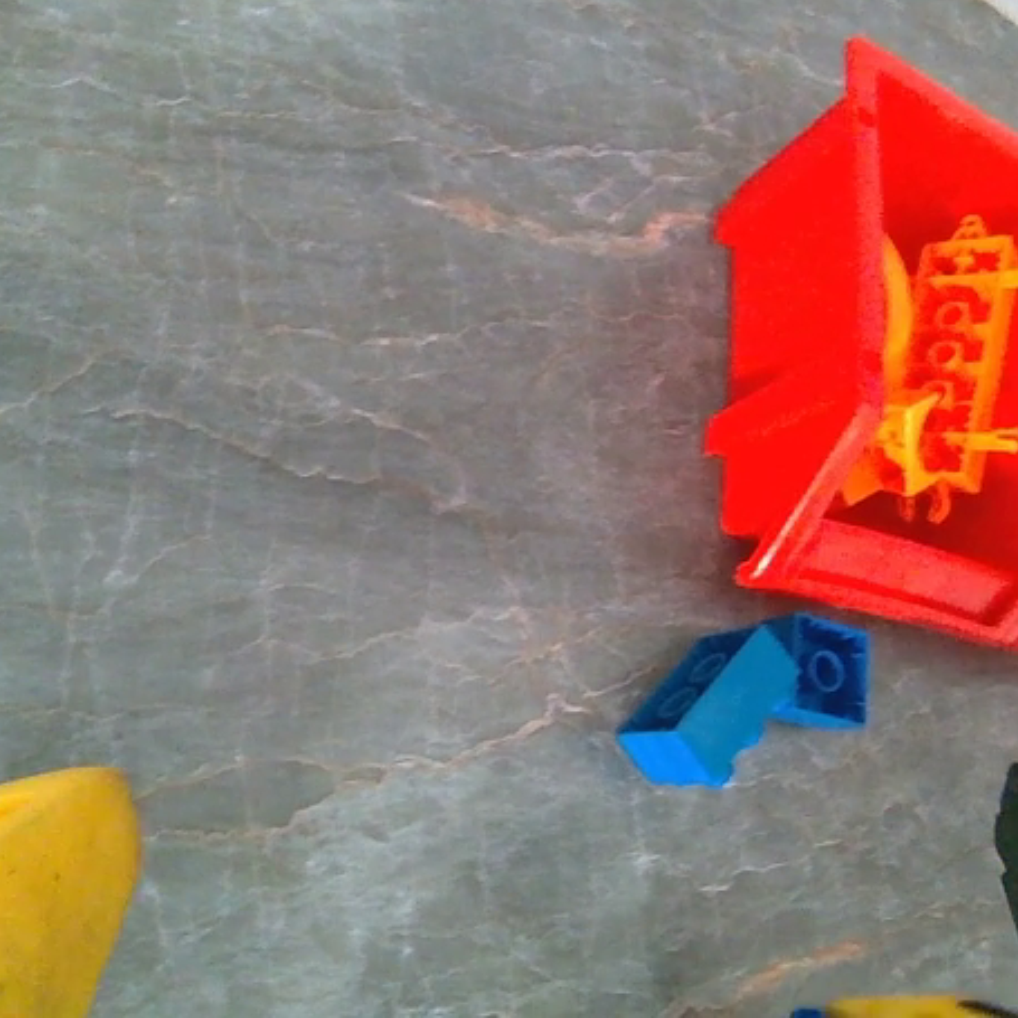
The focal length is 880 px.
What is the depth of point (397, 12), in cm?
30.6
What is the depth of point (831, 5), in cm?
43.3
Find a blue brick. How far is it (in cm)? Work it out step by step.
Position in the image: (687, 732)
Edge pixels: (651, 780), (775, 640)
Span in the image = sqrt((775 - 651)^2 + (780 - 640)^2) = 187 px
Actual span ≈ 5.6 cm
Distance from the camera = focal length * actual span / span in the image = 880 * 5.6 / 187 = 26.4 cm
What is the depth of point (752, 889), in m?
0.274
